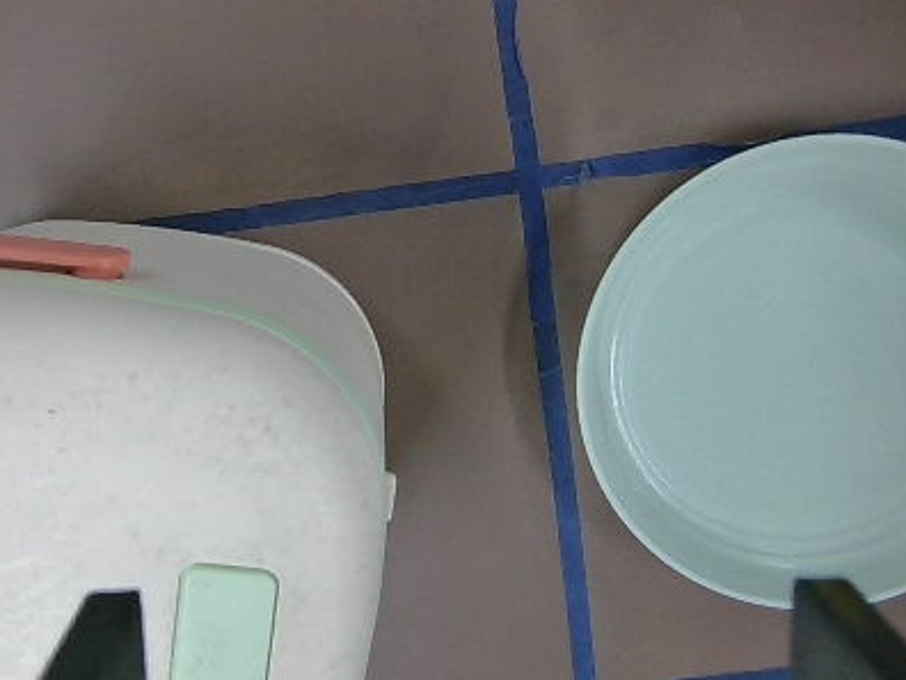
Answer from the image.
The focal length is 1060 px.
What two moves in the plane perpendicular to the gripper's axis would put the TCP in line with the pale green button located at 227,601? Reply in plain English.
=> The alignment correction needed for the pale green button located at 227,601 in the end effector's frame is 0.054 m to the left and 0.053 m down.
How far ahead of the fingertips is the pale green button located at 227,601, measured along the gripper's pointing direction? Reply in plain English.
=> The pale green button located at 227,601 is 0.118 m ahead.
